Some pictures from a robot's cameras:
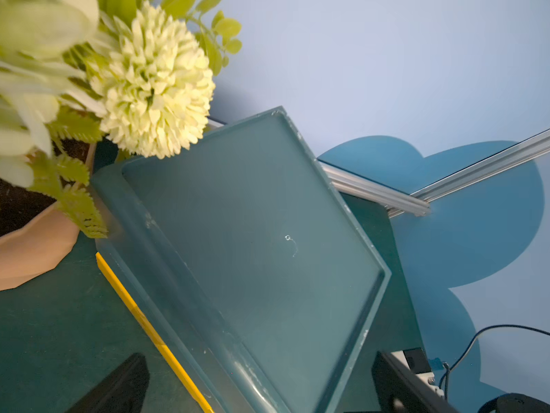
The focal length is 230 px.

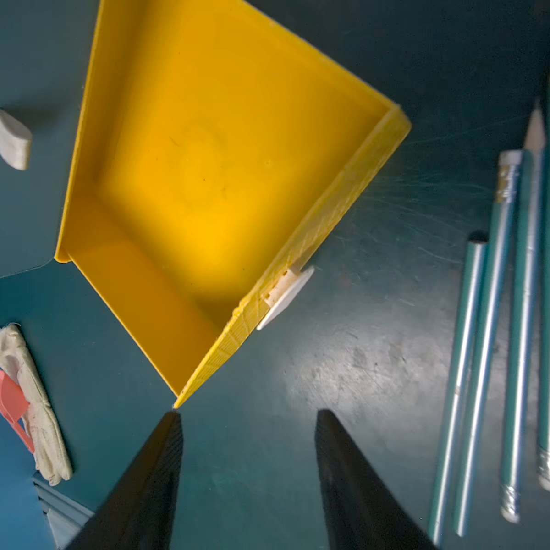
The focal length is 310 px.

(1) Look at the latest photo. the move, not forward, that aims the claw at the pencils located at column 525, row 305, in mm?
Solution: 120 mm to the right; 13 mm up.
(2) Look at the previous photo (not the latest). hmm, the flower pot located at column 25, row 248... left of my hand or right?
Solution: Left.
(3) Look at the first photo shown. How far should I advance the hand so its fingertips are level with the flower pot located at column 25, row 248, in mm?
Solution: 68 mm.
